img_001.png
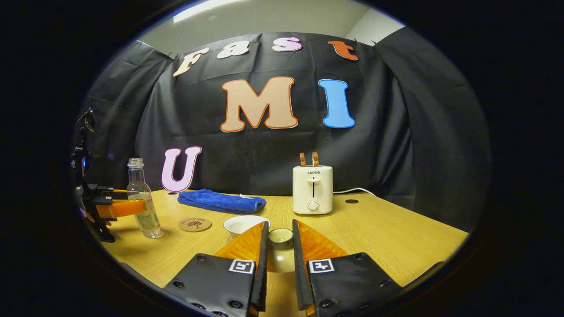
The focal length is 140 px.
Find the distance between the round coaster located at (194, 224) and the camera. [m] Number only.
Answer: 0.312
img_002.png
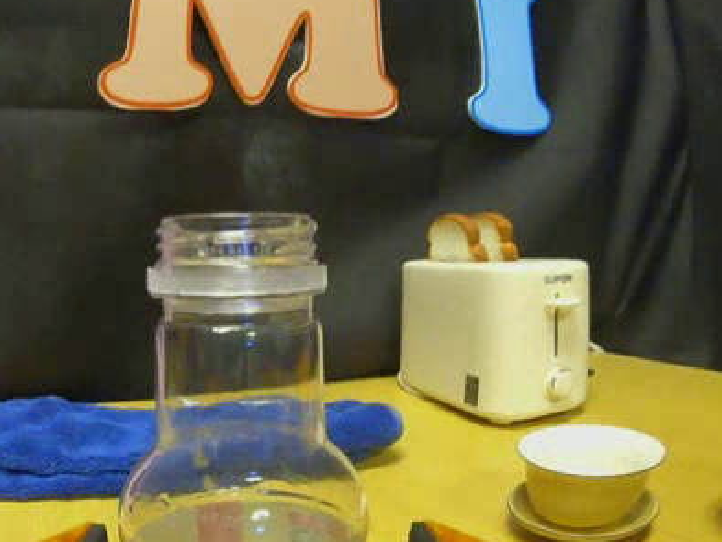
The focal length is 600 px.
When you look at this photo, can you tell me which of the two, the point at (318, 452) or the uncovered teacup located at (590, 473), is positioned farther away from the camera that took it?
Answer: uncovered teacup located at (590, 473)
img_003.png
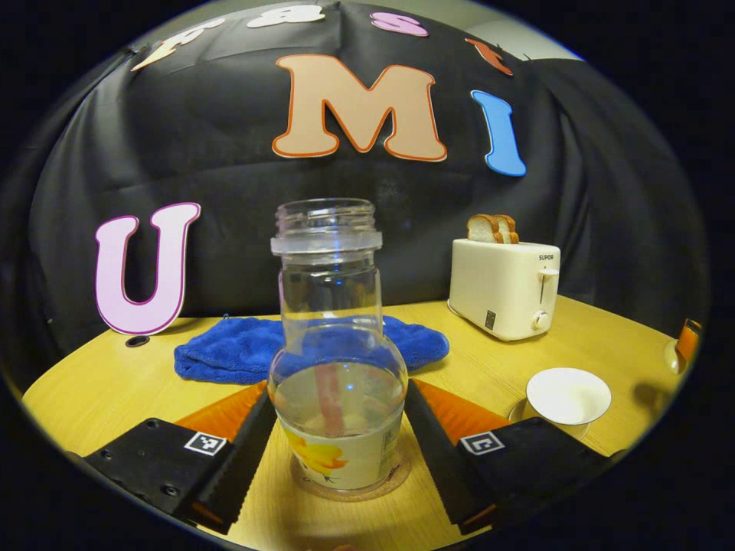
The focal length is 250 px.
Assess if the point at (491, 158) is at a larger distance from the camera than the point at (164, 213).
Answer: Yes.
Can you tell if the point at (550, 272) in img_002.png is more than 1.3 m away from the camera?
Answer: No.
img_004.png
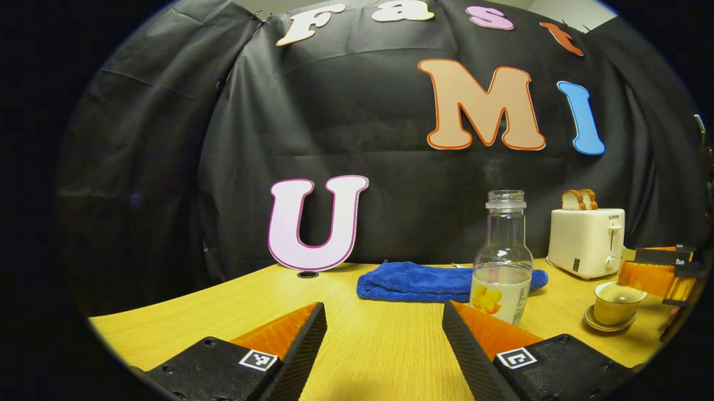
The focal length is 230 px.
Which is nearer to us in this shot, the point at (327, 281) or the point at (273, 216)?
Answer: point at (327, 281)
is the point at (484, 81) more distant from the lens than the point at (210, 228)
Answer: No.
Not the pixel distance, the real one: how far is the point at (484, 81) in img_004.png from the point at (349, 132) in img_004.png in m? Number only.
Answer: 0.491
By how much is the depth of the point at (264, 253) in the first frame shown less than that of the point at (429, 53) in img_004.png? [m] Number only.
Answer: 0.522
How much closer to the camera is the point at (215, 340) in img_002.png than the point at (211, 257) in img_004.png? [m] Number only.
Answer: 0.639
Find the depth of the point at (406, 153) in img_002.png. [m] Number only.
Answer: 0.787
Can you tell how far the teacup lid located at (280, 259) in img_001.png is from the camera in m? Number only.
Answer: 0.090
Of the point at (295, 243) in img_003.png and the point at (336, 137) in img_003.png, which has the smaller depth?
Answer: point at (295, 243) in img_003.png
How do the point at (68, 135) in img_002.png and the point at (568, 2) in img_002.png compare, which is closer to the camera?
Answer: point at (68, 135) in img_002.png
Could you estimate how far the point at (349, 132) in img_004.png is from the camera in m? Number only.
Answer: 0.697
